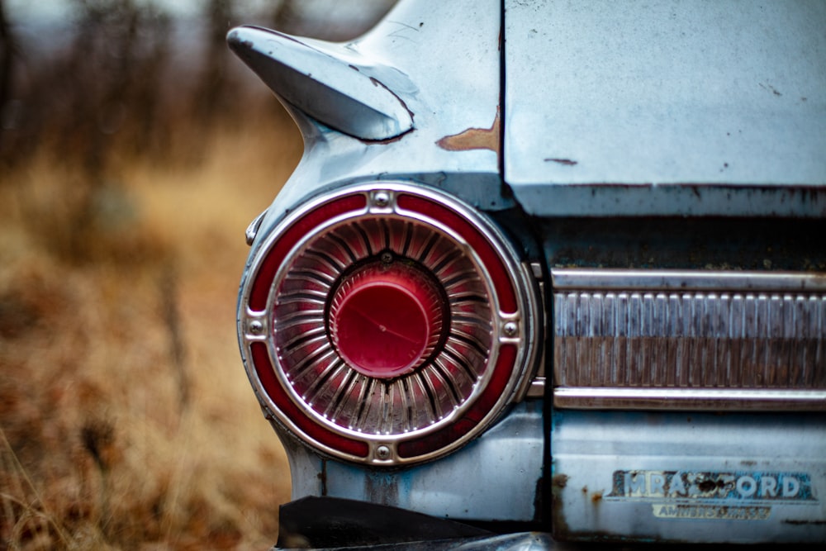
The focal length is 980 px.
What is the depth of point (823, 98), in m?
0.683
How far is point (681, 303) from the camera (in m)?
0.648
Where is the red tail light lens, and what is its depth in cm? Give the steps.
Pixel: (385, 325)
Edges: (239, 322), (536, 325)
Size in the image = sqrt((536 - 239)**2 + (325 - 322)**2) = 297 px
True size ~ 20.0 cm
Distance from the camera = focal length * true size / size in the image = 980 * 20.0 / 297 = 66.0 cm
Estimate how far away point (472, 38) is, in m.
0.727
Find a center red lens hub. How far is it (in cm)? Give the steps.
Pixel: (386, 318)
Edges: (358, 371), (415, 265)
Size in the image = sqrt((415 - 358)**2 + (371 - 265)**2) = 120 px
True size ~ 8.0 cm
Distance from the camera = focal length * true size / size in the image = 980 * 8.0 / 120 = 65.3 cm
